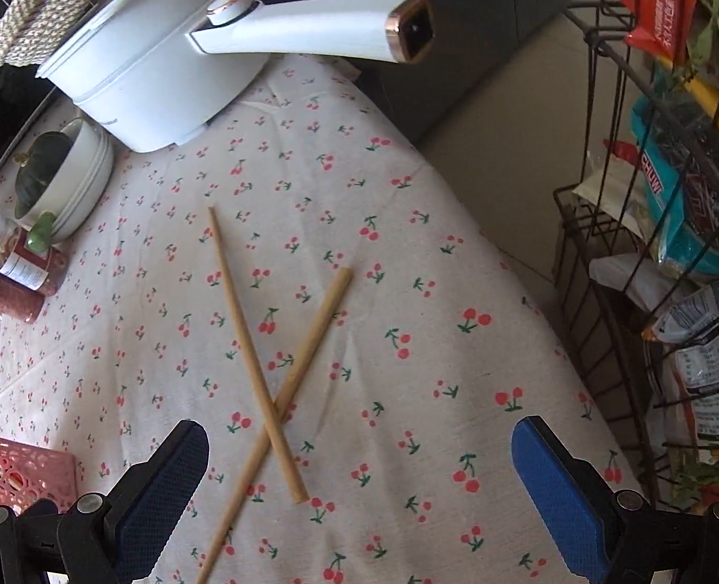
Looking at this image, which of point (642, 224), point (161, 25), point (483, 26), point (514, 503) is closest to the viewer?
point (514, 503)

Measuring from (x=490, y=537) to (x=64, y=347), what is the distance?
41.4 centimetres

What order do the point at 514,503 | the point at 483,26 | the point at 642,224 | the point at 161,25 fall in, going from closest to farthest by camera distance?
1. the point at 514,503
2. the point at 642,224
3. the point at 161,25
4. the point at 483,26

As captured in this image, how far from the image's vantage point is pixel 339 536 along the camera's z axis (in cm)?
16.9

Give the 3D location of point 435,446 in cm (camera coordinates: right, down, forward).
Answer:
(3.8, 7.6, 17.3)

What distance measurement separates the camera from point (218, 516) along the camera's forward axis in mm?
195

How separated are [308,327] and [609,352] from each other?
0.25 meters

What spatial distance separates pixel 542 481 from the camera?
0.08m

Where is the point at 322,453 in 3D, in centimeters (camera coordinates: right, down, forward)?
(-2.0, 8.7, 19.2)

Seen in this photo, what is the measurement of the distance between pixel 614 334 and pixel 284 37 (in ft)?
1.08

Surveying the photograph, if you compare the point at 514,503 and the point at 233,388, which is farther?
the point at 233,388

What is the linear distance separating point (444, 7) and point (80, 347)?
66.5cm

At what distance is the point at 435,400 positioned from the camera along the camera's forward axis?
183 mm

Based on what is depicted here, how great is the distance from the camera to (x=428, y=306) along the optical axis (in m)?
0.20

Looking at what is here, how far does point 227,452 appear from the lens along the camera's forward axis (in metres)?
0.21

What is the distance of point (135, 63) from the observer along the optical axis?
9.76 inches

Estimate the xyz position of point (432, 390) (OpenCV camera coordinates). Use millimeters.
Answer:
(37, 50, 186)

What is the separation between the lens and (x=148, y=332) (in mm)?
273

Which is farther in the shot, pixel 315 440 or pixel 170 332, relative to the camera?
pixel 170 332

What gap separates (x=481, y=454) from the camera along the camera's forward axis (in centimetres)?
16.3

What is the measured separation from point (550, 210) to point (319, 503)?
21.88 inches

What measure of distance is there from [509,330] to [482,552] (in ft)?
0.37

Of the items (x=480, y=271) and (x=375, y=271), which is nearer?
(x=480, y=271)
